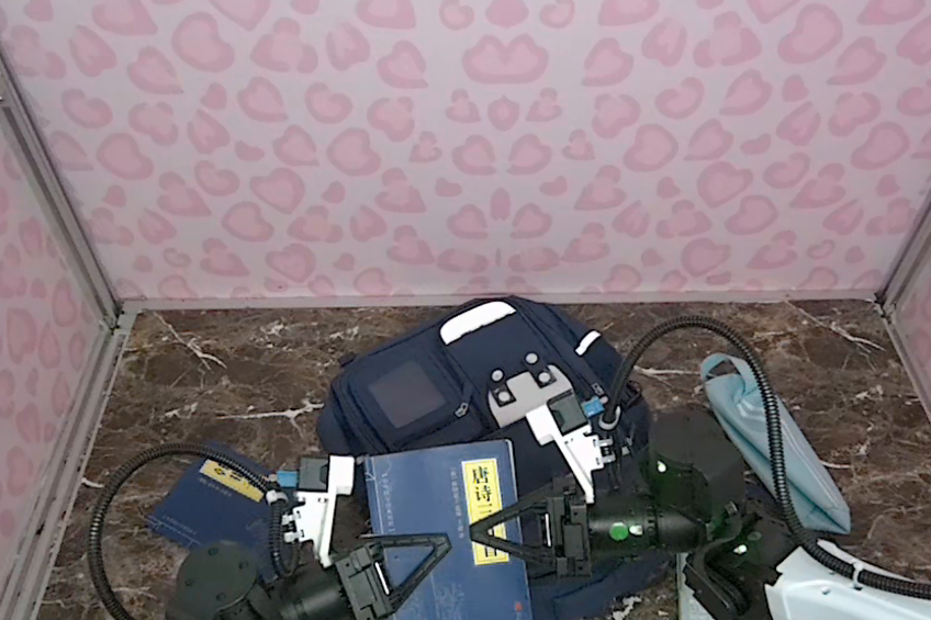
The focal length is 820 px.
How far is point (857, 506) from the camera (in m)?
1.004
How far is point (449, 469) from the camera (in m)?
0.714
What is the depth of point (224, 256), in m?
1.212
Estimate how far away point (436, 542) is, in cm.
70.4
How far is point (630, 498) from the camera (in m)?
0.685
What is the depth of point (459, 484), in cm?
71.7
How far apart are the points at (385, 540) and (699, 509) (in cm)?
25.8
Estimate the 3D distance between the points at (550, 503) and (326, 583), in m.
0.194
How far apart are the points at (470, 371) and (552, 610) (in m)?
0.334
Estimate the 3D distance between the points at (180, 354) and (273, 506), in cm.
58.6
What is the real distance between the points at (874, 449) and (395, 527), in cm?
69.4
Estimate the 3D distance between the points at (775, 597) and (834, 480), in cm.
48.7
